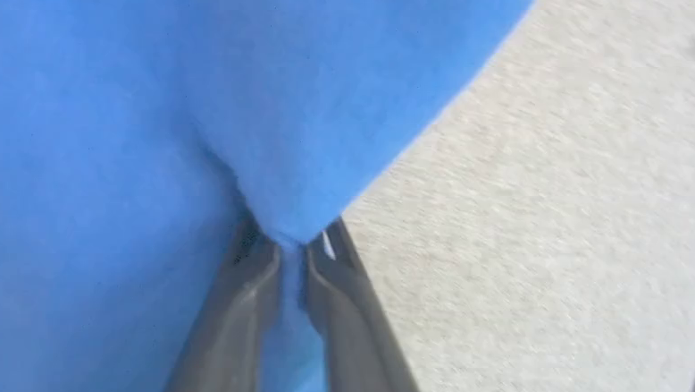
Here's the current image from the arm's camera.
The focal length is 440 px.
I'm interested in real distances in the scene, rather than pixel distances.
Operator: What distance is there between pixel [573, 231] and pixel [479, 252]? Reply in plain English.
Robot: About 4.5 centimetres.
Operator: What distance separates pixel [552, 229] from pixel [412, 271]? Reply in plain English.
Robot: roughly 6.5 centimetres
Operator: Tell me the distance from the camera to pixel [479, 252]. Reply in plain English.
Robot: Maybe 19.8 centimetres.
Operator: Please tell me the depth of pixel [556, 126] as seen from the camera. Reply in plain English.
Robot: Around 20.1 centimetres.
